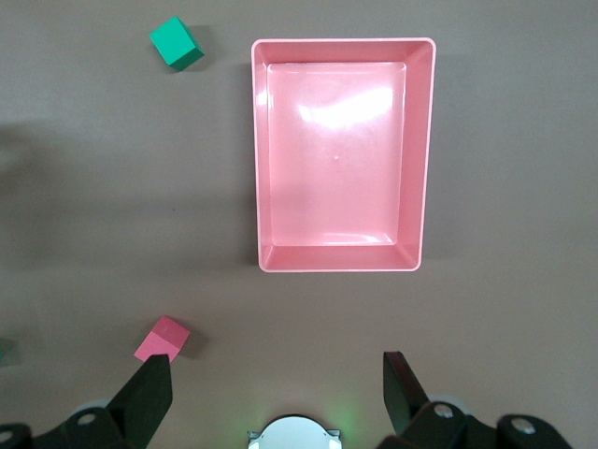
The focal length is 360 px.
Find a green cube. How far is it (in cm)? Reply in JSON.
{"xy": [173, 39], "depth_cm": 51.3}
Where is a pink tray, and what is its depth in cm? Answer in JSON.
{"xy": [343, 105], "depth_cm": 57.7}
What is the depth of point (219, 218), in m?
0.624
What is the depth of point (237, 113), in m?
0.583
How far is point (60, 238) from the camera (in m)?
0.633
